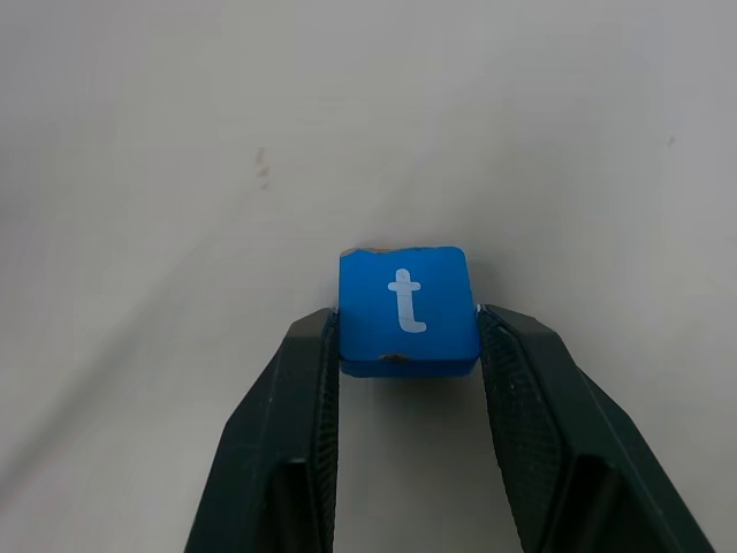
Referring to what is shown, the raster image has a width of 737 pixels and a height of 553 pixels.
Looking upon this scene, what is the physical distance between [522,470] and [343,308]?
0.047 metres

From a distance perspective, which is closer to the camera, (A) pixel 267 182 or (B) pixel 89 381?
(B) pixel 89 381

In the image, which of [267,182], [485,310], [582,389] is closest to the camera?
[582,389]

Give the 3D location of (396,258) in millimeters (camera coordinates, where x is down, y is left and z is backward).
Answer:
(-4, -8, -106)

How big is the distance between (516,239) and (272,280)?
0.229ft

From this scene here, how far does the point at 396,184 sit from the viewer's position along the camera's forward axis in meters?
0.140

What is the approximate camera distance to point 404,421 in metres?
0.108

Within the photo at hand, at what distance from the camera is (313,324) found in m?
0.085

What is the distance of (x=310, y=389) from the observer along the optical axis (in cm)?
6.7

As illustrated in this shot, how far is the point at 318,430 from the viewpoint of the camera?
0.062 metres

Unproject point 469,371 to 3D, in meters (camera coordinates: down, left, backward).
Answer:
(0.020, -0.023, -0.098)

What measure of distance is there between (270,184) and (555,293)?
3.57 inches

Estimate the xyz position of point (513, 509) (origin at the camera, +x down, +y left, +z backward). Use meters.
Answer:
(0.039, -0.025, -0.076)

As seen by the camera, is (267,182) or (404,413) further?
(267,182)

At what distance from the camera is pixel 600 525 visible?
61 mm

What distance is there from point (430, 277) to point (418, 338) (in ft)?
0.050

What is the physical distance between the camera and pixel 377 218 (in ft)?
0.445

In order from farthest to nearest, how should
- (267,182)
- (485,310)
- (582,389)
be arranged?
(267,182) → (485,310) → (582,389)

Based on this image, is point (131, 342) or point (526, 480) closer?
point (526, 480)

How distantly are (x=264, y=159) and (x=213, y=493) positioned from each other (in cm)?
11.4

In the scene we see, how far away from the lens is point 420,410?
0.109m

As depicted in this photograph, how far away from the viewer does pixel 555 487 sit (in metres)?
0.061
